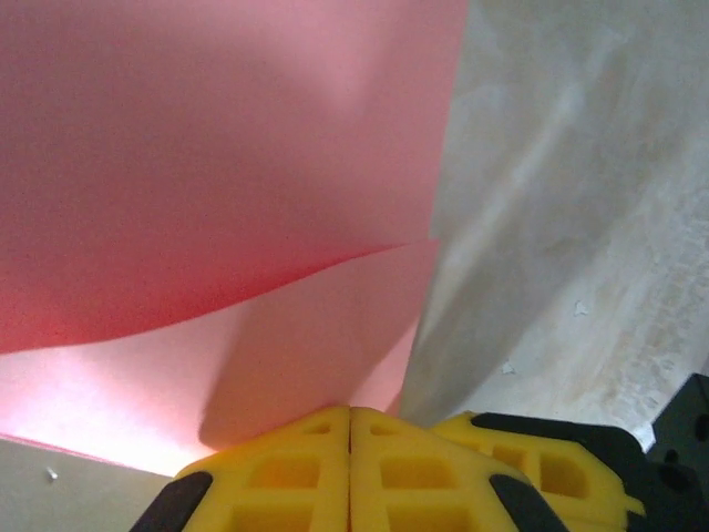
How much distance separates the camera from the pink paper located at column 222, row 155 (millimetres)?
I'd estimate 66 millimetres.

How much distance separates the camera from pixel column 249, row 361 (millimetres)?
I'd estimate 78 millimetres.

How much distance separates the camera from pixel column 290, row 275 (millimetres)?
I'd estimate 80 millimetres.

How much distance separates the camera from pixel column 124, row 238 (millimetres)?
I'd estimate 61 millimetres.

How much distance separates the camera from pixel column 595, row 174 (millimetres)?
I'd estimate 151 millimetres.

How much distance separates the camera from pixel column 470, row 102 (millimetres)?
I'd estimate 98 millimetres.

